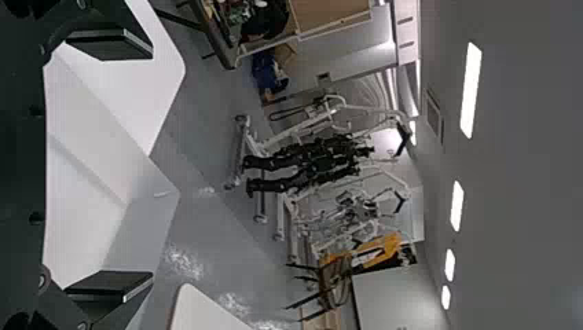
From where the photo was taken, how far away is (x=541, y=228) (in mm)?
2766

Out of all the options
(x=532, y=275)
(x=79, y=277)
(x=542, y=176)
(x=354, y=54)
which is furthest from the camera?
(x=354, y=54)

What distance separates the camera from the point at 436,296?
5831 millimetres

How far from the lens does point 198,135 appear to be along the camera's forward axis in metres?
2.51

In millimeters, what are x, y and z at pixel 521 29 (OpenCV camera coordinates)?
(1947, -1158, 2548)

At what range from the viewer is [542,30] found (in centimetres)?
234.1

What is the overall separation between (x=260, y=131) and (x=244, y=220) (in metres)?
1.70

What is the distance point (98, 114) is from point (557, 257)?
3.52m

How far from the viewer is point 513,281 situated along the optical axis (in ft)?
10.97

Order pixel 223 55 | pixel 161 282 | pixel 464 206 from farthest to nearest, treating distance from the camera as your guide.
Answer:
1. pixel 464 206
2. pixel 161 282
3. pixel 223 55

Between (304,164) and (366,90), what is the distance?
2.55m

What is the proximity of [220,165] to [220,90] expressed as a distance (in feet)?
3.17

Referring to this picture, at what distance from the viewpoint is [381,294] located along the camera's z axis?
6049mm

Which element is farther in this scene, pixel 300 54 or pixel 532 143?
pixel 300 54

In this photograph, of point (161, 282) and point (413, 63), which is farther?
point (413, 63)

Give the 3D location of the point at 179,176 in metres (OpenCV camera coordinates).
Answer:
(-0.817, 0.091, 2.096)

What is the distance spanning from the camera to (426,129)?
17.033 feet

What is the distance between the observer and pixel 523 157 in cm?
283.9

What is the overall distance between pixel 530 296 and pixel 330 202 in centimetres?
264.1

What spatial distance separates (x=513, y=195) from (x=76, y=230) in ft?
12.26

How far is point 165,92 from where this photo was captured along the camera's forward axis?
0.64 meters

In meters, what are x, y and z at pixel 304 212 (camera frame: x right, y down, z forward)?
(0.143, 0.777, 4.777)

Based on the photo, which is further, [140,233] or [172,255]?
[172,255]
